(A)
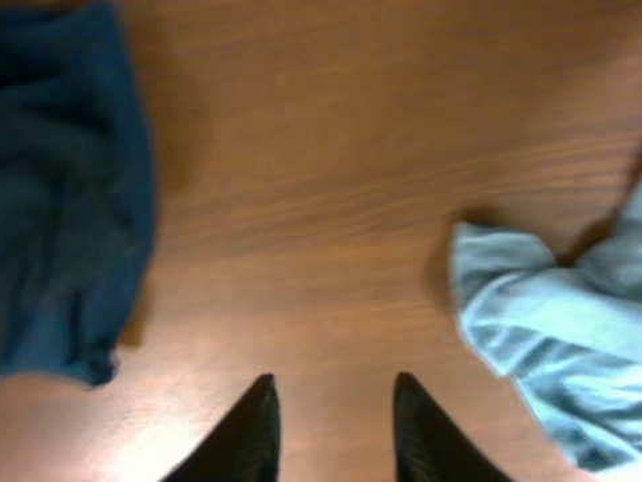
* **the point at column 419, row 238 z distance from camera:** 30.9 cm
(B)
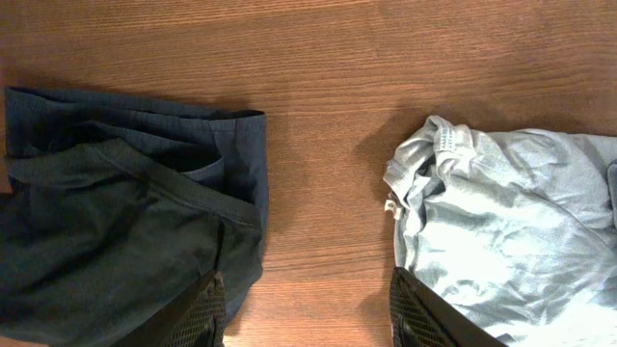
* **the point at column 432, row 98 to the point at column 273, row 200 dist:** 19.1 cm
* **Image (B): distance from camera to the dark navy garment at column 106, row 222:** 27.4 cm
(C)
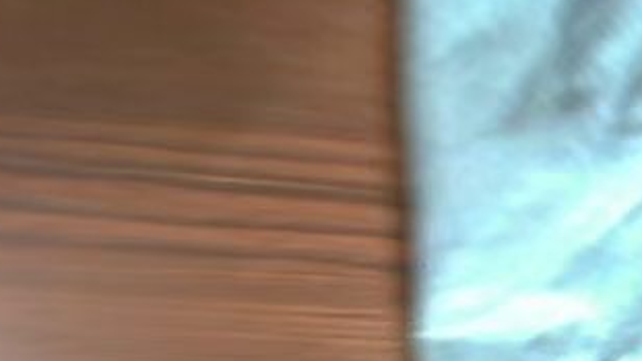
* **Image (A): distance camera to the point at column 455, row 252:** 30.2 cm
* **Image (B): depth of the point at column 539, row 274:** 30.9 cm
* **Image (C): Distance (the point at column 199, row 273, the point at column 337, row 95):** 6.7 cm
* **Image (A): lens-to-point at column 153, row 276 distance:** 34.3 cm
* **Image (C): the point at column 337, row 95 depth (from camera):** 19.7 cm
